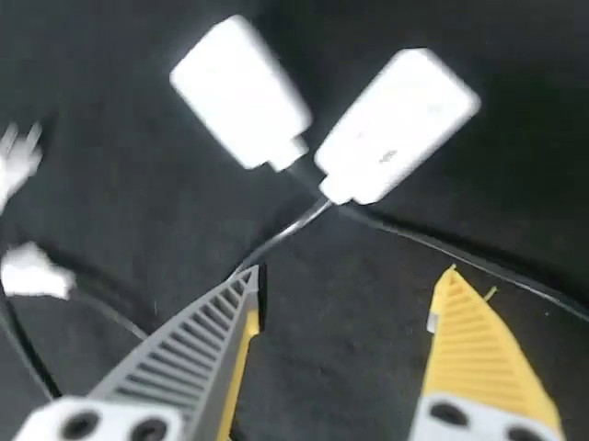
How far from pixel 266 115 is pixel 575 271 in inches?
5.10

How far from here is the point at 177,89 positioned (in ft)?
0.66

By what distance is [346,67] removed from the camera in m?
0.17

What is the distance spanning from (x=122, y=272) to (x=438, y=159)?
6.88 inches

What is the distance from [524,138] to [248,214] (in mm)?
117

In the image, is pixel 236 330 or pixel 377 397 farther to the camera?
pixel 377 397

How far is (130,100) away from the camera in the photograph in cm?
21.2

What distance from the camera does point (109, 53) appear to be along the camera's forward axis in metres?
0.21

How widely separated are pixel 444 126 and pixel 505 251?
0.06 meters

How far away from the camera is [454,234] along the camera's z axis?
0.17m

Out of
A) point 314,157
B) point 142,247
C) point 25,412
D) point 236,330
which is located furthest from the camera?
point 25,412

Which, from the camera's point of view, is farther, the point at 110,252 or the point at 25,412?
the point at 25,412

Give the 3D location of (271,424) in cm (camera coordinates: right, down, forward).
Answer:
(-0.7, 10.8, 21.5)

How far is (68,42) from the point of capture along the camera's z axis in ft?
0.72

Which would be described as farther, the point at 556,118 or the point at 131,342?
the point at 131,342

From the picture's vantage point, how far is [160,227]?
8.63 inches

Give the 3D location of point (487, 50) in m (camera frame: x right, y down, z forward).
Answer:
(0.073, -0.060, 0.152)

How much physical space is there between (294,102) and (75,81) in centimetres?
13.2

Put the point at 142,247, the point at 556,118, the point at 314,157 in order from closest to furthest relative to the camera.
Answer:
1. the point at 556,118
2. the point at 314,157
3. the point at 142,247

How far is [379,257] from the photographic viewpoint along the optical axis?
0.18 m

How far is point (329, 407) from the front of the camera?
0.661 feet

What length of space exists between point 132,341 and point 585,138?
236mm

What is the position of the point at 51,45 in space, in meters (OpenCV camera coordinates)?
(-0.125, -0.091, 0.224)
